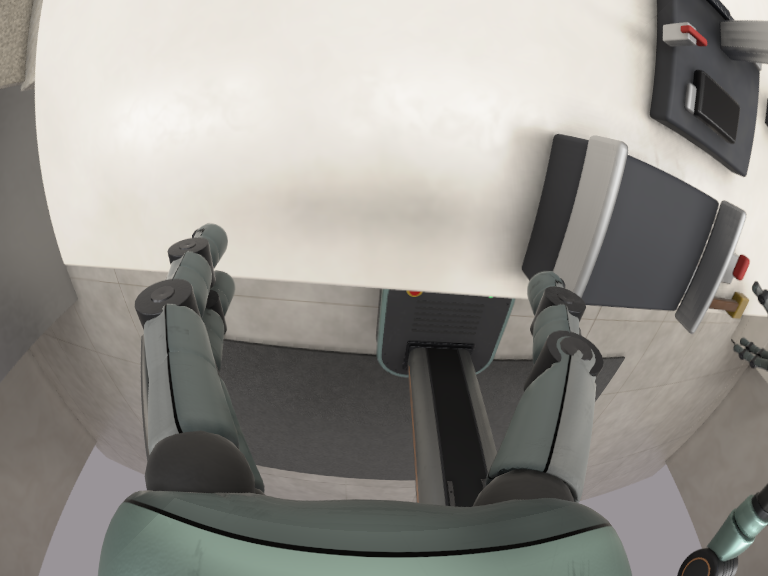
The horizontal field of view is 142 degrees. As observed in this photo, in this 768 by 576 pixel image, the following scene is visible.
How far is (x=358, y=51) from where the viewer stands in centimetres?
18.7

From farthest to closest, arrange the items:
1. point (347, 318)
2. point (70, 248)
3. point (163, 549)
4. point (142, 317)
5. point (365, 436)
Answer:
point (365, 436)
point (347, 318)
point (70, 248)
point (142, 317)
point (163, 549)

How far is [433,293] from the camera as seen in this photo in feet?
2.96

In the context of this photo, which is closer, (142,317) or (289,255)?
(142,317)

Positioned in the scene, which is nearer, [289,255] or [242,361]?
[289,255]

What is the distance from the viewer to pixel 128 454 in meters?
2.41

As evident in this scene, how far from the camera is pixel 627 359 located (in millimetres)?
1437

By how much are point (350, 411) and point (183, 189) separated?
4.992 feet

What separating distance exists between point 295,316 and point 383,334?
0.46 m

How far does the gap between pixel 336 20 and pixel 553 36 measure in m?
0.18

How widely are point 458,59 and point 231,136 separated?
19.4 centimetres

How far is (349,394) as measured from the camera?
58.48 inches

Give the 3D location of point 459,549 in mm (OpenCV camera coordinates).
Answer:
(8, 29, 25)

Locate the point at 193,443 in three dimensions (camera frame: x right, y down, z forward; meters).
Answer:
(-0.029, 0.023, 0.037)

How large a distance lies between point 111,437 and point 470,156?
13.501ft

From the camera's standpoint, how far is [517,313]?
1.25 meters

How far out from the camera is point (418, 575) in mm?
21

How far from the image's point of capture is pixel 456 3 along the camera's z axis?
0.532ft

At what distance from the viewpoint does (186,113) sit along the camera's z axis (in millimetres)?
203

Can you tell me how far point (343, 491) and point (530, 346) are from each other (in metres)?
2.01

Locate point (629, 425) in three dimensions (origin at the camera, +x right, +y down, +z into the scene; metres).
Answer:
(2.104, 1.178, 1.887)

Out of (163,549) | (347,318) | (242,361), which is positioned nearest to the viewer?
(163,549)

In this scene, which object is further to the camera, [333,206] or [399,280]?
[399,280]
